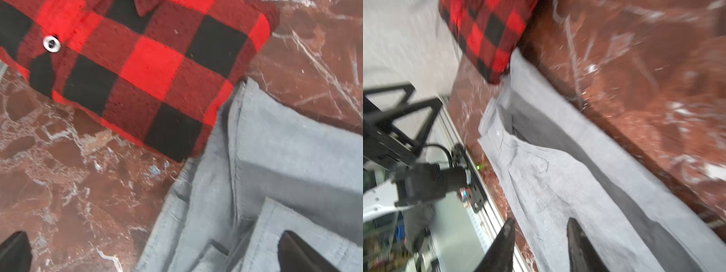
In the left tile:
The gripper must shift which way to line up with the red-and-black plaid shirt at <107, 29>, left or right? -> Should be left.
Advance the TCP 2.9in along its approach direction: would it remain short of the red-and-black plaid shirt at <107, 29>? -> Yes
